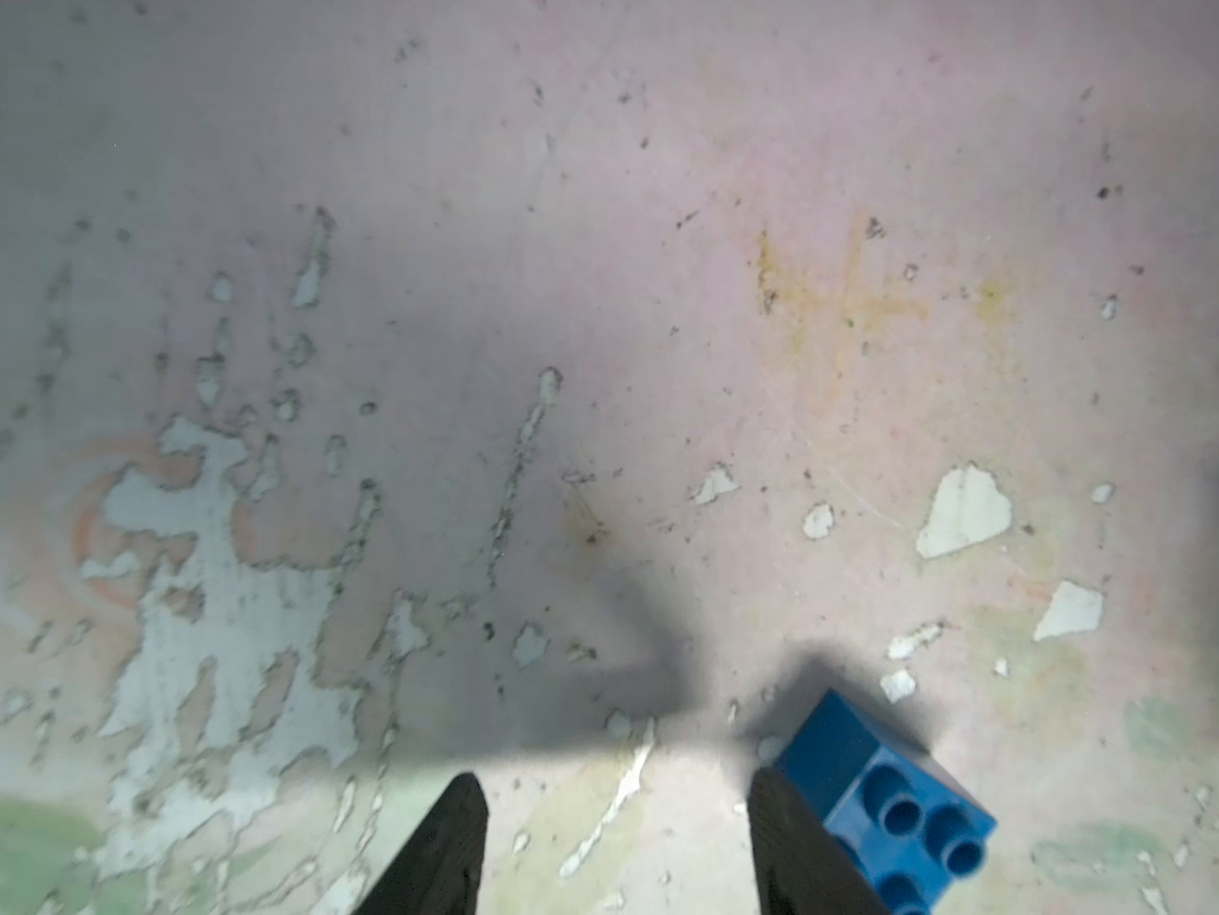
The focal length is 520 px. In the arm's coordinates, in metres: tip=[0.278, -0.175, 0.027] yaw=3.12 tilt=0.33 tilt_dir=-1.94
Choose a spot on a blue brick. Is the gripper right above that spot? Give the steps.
Blue brick: at (885, 797)
Where the gripper would land: (608, 726)
Offset right in the image ≈ 0.047 m
Offset up in the image ≈ -0.002 m
Image right, in the arm's axes = (cos(yaw), sin(yaw)) = (cos(3.12), sin(3.12)) = (-1.000, 0.022)
Image up, in the arm's axes = (-sin(yaw), cos(yaw)) = (-0.022, -1.000)
Move = offset right × image right + offset up × image up = 0.047 × (-1.000, 0.022) + (-0.002) × (-0.022, -1.000) = (-0.047, 0.003) m
Goal = tip + move = (0.278, -0.175) + (-0.047, 0.003) = (0.231, -0.172) m
Distance to move = √((-0.047)² + 0.003²) = 0.047 m
Lined up (within 0.02 m)? 0.047 ≥ 0.02, so no
